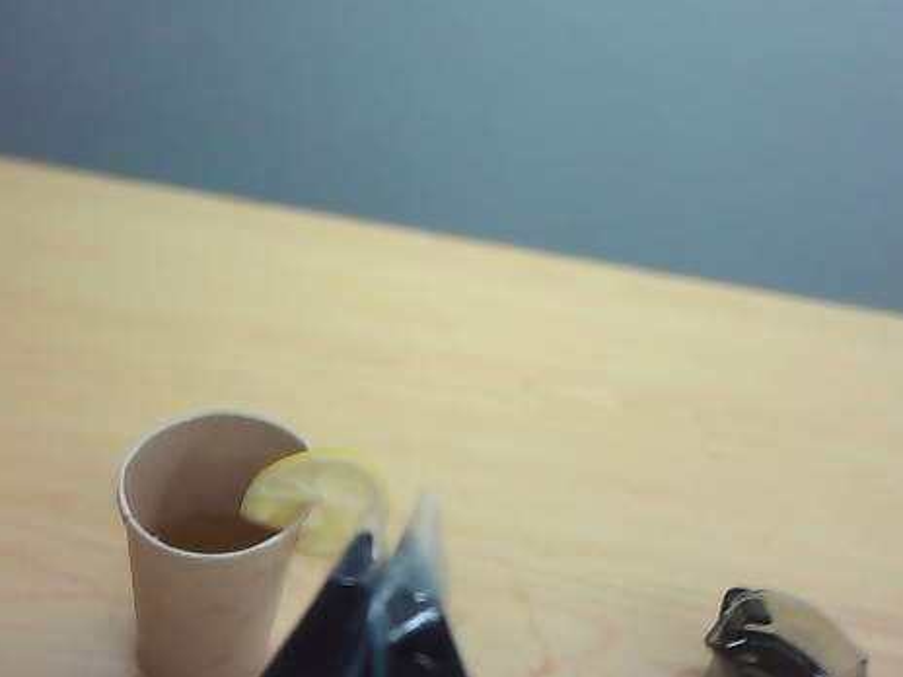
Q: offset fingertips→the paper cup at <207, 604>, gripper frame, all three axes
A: left by 8.6cm, then down by 19.9cm, then forward by 14.7cm
